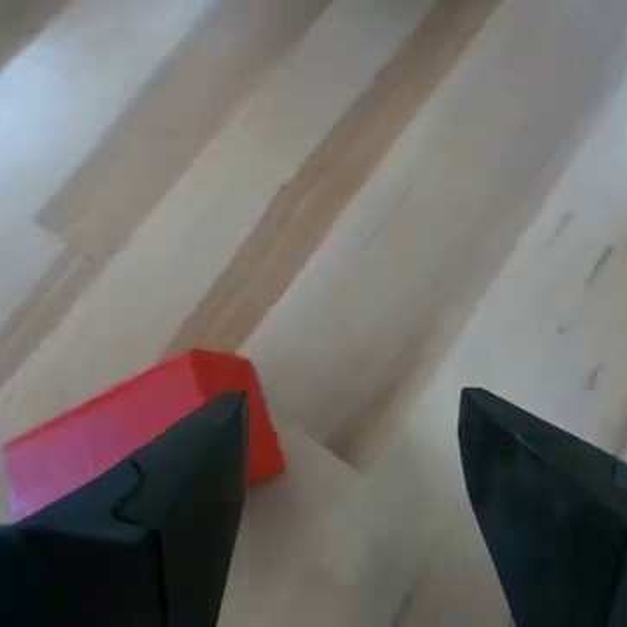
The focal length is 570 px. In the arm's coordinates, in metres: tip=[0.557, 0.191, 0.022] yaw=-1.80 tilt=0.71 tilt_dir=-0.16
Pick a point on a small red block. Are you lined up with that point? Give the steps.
Small red block: pixel (63, 453)
Where the gripper would land, going straight down: (359, 433)
Gap right in the image ~ -0.065 m
Gap up in the image ~ -0.005 m
Image right, in the arm's axes = (cos(yaw), sin(yaw)) = (cos(-1.80), sin(-1.80)) = (-0.227, -0.974)
Image up, in the arm's axes = (-sin(yaw), cos(yaw)) = (0.974, -0.227)
Move = gap right * image right + gap up * image up = -0.065 * (-0.227, -0.974) + (-0.005) * (0.974, -0.227) = (0.010, 0.064) m
Goal = tip + move = (0.557, 0.191) + (0.010, 0.064) = (0.567, 0.255) m
Distance to move = sqrt(0.010**2 + 0.064**2) = 0.065 m
Lined up (within 0.02 m)? 0.065 >= 0.02, so no
